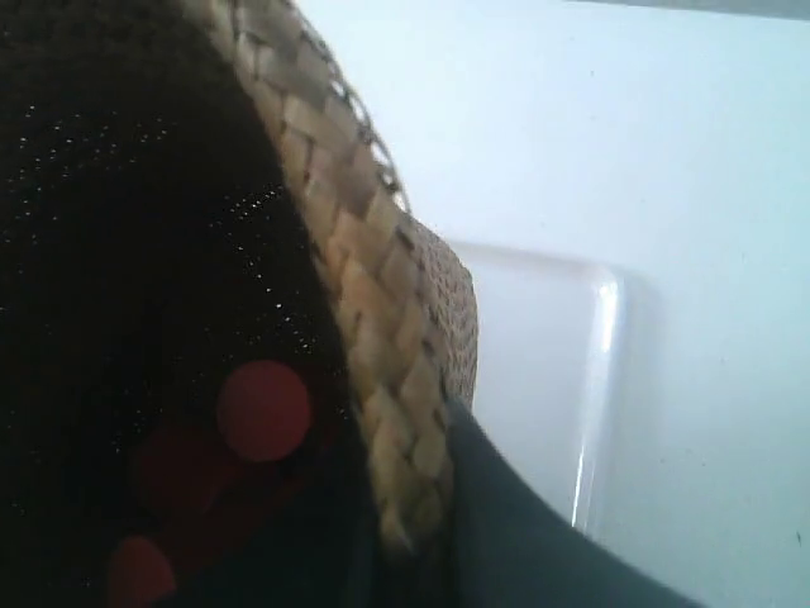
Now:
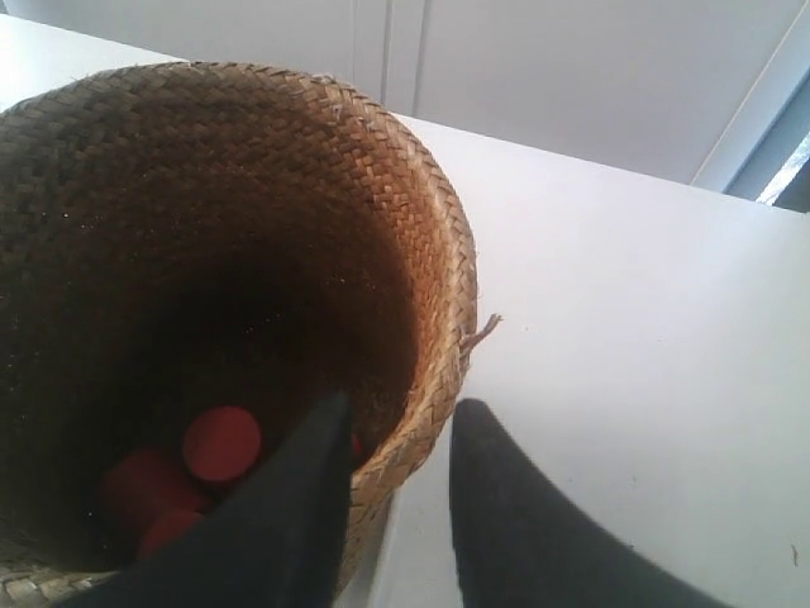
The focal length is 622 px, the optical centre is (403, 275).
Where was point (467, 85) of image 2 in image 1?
out of view
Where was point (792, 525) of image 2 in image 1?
out of view
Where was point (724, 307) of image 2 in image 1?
out of view
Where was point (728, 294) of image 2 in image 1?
out of view
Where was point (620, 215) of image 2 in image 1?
out of view
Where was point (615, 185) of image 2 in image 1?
out of view
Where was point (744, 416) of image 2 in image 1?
out of view
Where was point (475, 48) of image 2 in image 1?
out of view
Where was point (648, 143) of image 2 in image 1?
out of view
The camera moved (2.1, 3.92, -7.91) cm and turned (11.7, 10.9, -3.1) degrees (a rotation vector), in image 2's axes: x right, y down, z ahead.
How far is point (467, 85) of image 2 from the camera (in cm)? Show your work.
In image 1: out of view, so can't triangulate
Depth ≈ 85.7 cm
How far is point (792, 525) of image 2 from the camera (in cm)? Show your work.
In image 1: out of view, so can't triangulate
Depth ≈ 45.0 cm
